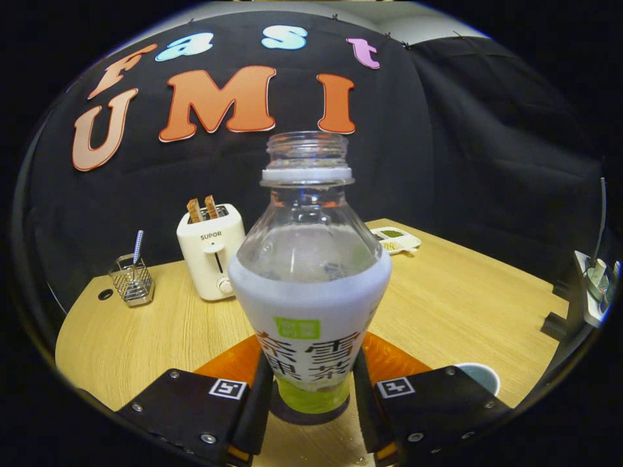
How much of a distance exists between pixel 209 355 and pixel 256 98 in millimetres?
725

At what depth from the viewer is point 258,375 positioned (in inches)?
3.11

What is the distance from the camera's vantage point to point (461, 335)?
0.763 ft

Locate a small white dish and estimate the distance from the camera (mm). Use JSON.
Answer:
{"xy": [395, 240], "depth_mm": 563}

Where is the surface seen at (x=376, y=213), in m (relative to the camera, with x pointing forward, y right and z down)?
(0.880, 0.279, -0.102)

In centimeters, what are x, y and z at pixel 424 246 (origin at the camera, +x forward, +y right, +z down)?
(54.3, 32.1, 4.0)

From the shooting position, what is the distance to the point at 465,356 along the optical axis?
7.51 inches

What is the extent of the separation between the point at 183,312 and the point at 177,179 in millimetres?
408

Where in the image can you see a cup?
(481, 375)

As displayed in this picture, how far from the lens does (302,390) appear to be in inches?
3.60

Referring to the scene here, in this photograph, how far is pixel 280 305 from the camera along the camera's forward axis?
5.9 centimetres

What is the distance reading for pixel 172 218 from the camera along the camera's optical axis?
1.678 feet

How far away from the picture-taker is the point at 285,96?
55.1 centimetres

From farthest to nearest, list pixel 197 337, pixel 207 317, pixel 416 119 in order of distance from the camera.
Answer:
pixel 416 119
pixel 207 317
pixel 197 337

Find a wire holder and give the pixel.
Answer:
(130, 279)

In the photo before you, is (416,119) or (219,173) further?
(416,119)

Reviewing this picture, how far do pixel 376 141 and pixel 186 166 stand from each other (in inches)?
27.86

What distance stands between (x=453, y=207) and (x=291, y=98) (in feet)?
3.253

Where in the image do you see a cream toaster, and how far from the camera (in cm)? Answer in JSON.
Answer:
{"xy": [209, 255], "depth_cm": 31.3}

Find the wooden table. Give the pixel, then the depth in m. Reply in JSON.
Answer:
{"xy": [152, 337], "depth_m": 0.226}

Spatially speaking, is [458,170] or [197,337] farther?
[458,170]

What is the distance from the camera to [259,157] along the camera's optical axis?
584 millimetres

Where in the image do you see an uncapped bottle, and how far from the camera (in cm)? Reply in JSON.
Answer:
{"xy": [309, 285], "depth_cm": 6.0}
